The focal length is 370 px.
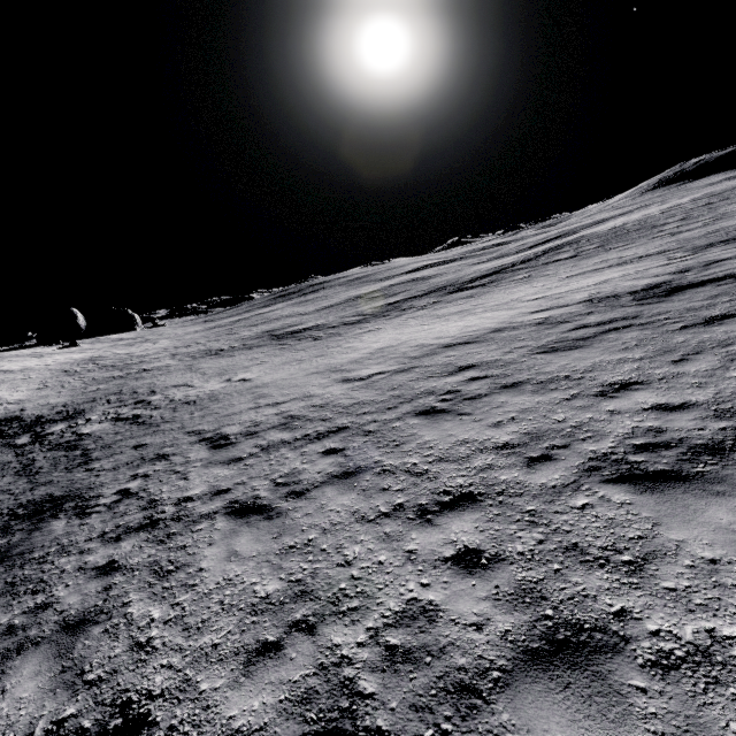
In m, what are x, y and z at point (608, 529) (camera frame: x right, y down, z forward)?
(2.51, 1.69, 3.84)

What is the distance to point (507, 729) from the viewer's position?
2537 millimetres

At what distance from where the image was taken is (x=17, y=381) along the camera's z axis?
32219mm

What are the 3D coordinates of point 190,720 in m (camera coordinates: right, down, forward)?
(-1.56, 3.10, 3.24)

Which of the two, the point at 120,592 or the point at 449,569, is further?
the point at 120,592

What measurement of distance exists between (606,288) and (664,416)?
441 inches

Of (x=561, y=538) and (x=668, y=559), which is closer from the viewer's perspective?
(x=668, y=559)

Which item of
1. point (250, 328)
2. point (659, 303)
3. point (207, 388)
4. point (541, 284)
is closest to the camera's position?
point (659, 303)

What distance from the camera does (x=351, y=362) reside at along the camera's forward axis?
598 inches

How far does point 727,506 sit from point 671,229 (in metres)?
23.8

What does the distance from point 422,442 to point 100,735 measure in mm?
5304

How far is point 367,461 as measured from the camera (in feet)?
22.2

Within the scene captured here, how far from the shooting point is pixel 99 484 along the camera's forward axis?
9.89 meters

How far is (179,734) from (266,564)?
72.5 inches

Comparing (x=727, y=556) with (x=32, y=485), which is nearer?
(x=727, y=556)

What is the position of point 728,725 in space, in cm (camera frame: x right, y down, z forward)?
(220, 218, 225)

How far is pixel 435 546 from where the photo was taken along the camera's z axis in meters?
4.32

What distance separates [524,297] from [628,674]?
57.5 ft

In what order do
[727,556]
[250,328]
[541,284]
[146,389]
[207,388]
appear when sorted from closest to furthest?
[727,556]
[207,388]
[541,284]
[146,389]
[250,328]

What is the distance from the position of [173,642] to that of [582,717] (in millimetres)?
4046

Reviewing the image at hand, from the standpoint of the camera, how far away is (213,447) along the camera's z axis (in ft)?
32.7

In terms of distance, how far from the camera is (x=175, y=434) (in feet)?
40.4

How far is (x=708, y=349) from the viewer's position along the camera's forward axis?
7.14m
